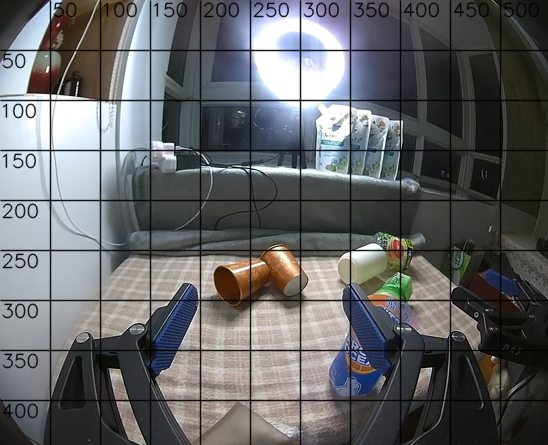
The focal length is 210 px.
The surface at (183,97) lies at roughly 33.8 inches from the camera.
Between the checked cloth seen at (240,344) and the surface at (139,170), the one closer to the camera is the checked cloth seen at (240,344).
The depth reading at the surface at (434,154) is 47.9 inches.
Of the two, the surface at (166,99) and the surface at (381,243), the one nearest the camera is the surface at (381,243).
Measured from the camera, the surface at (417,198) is 20.1 inches away.
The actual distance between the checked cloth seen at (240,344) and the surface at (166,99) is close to 38.2 inches.
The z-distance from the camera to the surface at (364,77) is 39.7 inches.
